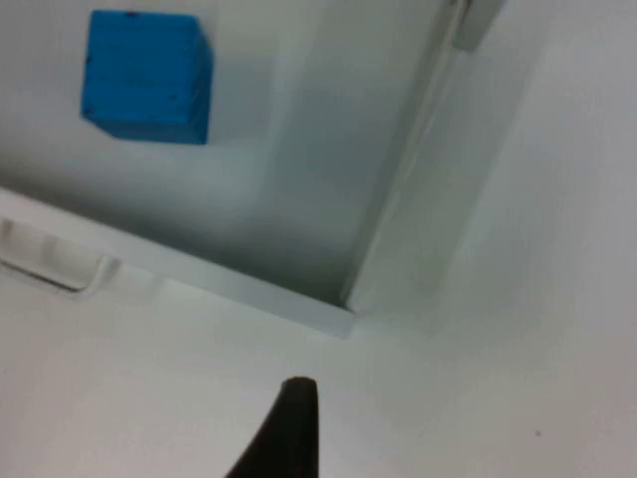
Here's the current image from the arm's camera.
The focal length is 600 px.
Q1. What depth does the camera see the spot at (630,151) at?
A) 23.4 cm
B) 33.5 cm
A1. B

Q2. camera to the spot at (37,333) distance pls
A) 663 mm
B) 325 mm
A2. B

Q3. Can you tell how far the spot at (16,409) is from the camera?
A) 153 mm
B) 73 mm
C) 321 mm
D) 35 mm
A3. C

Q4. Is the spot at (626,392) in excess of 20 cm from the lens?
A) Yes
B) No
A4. A

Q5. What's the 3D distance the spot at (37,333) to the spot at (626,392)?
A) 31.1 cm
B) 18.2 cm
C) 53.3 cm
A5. A

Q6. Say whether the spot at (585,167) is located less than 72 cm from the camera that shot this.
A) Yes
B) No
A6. A

